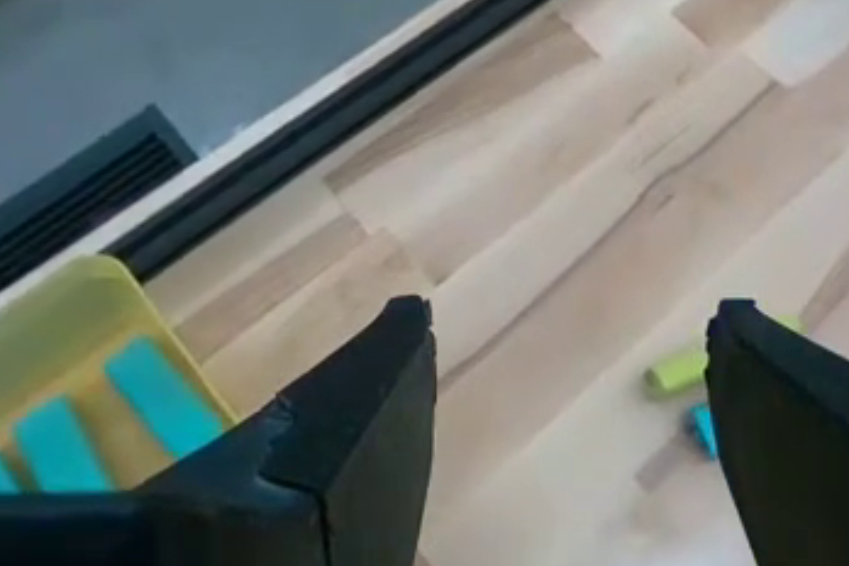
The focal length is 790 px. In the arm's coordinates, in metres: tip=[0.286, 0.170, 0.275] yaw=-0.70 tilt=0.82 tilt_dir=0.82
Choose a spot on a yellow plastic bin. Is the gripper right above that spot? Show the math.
Yellow plastic bin: at (32, 357)
Where the gripper would land: (496, 517)
Gap right in the picture ≈ -0.214 m
Gap up in the picture ≈ 0.066 m
Picture right, in the arm's axes = (cos(yaw), sin(yaw)) = (cos(-0.70), sin(-0.70)) = (0.765, -0.644)
Picture up, in the arm's axes = (-sin(yaw), cos(yaw)) = (0.644, 0.765)
Move = gap right × picture right + gap up × picture up = -0.214 × (0.765, -0.644) + 0.066 × (0.644, 0.765) = (-0.121, 0.188) m
Goal = tip + move = (0.286, 0.170) + (-0.121, 0.188) = (0.165, 0.358) m
Distance to move = √((-0.121)² + 0.188²) = 0.224 m
Lined up (within 0.02 m)? 0.224 ≥ 0.02, so no
